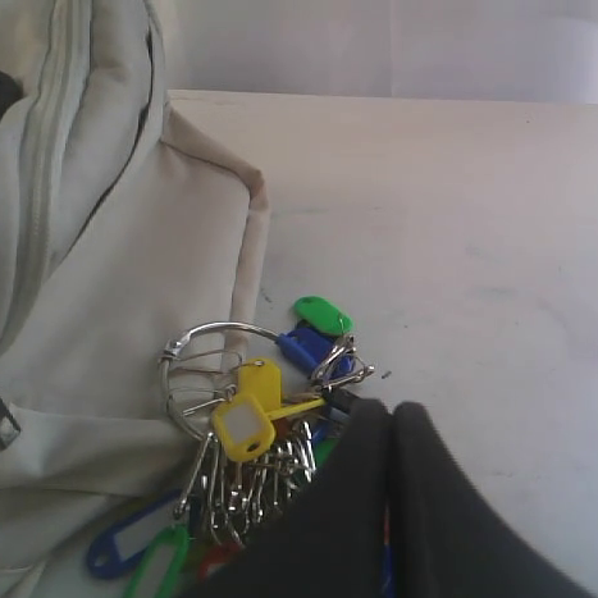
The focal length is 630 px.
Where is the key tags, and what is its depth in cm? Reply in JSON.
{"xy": [259, 423], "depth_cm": 27.7}
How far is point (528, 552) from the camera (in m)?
0.072
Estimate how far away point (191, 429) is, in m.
0.283
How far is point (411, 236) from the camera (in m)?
0.472
